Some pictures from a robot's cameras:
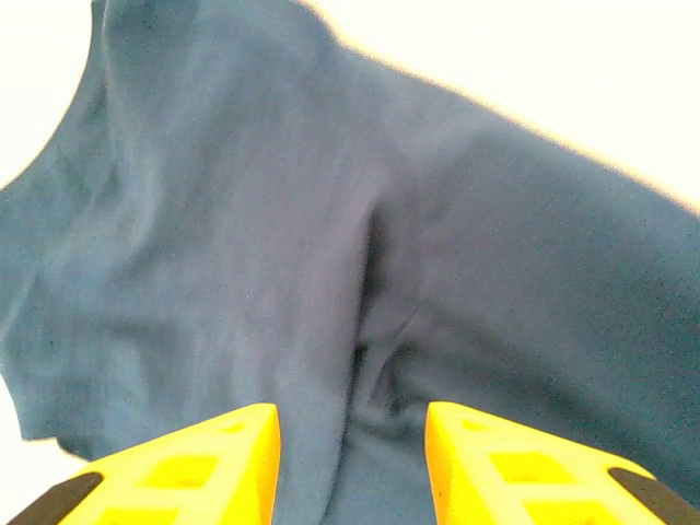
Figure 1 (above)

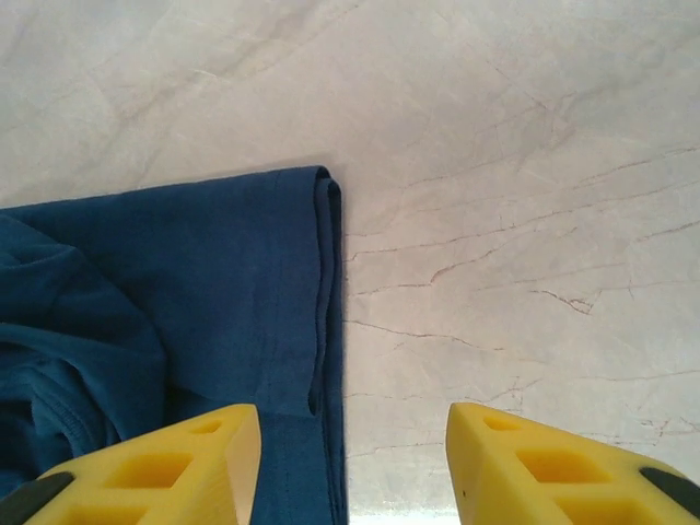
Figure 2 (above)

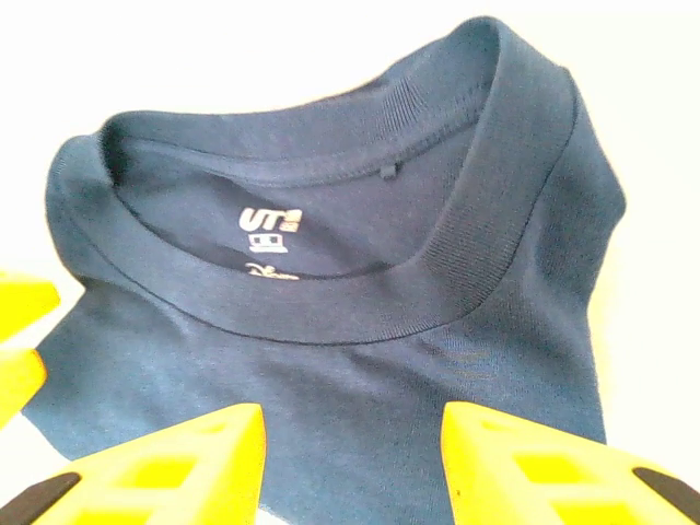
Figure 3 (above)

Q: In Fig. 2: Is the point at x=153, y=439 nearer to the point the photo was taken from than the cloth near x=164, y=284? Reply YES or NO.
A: YES
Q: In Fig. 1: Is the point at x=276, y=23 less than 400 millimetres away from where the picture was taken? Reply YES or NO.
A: YES
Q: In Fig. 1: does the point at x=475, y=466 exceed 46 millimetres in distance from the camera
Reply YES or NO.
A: YES
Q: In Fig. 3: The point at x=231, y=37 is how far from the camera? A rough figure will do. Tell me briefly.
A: 212 millimetres.
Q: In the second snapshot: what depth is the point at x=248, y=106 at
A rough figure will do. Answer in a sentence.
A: I'd say 209 millimetres.
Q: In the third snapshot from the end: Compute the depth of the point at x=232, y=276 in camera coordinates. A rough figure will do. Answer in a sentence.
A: It's about 191 millimetres away.
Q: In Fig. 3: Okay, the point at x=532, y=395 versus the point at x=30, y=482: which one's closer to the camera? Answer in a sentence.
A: The point at x=532, y=395 is nearer the lens.
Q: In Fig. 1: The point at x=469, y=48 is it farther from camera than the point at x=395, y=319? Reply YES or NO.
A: YES
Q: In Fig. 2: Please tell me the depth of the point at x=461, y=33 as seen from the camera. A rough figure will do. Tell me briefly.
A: 176 millimetres or so.
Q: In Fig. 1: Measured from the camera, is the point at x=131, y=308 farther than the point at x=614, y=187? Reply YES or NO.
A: YES
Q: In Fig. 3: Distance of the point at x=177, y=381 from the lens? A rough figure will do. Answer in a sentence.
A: It's about 176 millimetres away.
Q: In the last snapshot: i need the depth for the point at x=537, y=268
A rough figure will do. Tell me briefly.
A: 133 millimetres.
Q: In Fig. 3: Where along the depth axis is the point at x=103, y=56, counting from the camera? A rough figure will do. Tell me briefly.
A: 260 millimetres from the camera.
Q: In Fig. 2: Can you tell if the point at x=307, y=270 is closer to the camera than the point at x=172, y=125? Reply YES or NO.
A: YES
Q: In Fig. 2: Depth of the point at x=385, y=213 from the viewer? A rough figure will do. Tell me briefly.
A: Somewhere near 183 millimetres.
